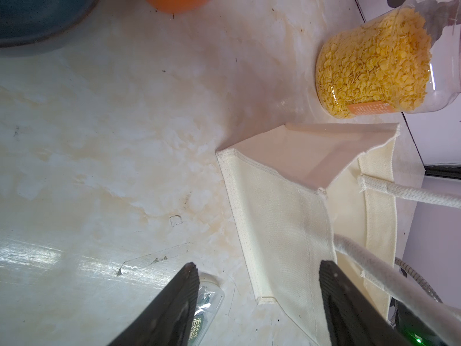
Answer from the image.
the jar at pixel 424,54 forward distance from tips along the gripper's axis (centimeters): 19.5
lateral move to align with the jar at pixel 424,54 (centimeters; use signs: + is right): 19.8
